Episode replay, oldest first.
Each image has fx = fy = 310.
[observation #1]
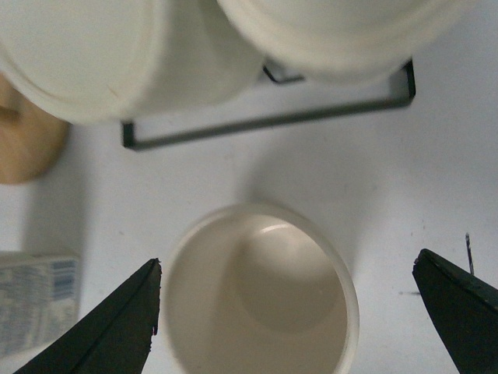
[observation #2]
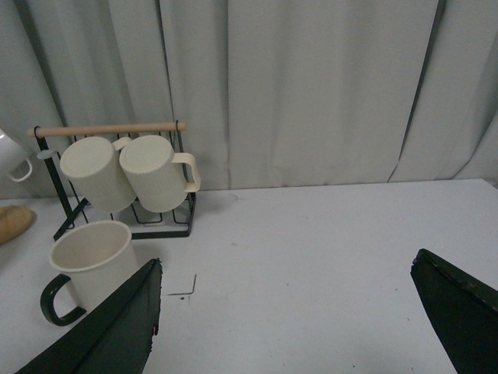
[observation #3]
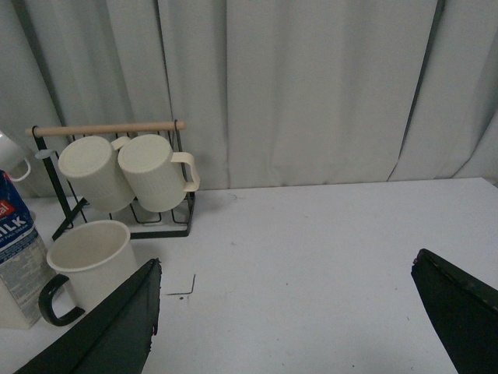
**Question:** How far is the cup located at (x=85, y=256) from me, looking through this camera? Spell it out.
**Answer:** Sixteen inches

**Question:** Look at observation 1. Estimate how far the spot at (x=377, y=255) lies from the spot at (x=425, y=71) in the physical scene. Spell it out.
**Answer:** Five inches

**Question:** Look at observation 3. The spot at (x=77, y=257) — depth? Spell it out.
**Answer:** Sixteen inches

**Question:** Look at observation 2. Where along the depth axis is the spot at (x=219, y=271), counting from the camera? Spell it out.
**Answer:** Eighteen inches

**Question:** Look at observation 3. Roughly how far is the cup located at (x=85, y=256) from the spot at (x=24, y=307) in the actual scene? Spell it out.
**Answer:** Three inches

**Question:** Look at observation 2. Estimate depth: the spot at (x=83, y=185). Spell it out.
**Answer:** Seventeen inches

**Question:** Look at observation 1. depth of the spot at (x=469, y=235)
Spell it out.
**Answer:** Seven inches

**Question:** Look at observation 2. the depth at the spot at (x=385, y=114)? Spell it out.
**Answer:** Twenty-two inches

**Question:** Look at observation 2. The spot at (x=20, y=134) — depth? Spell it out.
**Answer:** Twenty-one inches

